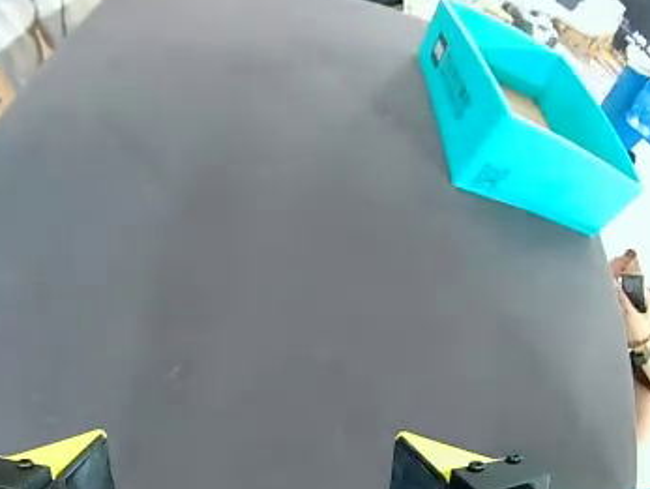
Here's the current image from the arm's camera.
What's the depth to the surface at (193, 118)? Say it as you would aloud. Forty-seven centimetres
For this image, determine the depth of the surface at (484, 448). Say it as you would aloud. Thirty-four centimetres
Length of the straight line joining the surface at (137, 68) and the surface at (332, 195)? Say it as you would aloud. Thirty-six centimetres
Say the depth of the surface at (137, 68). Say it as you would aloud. Fifty centimetres
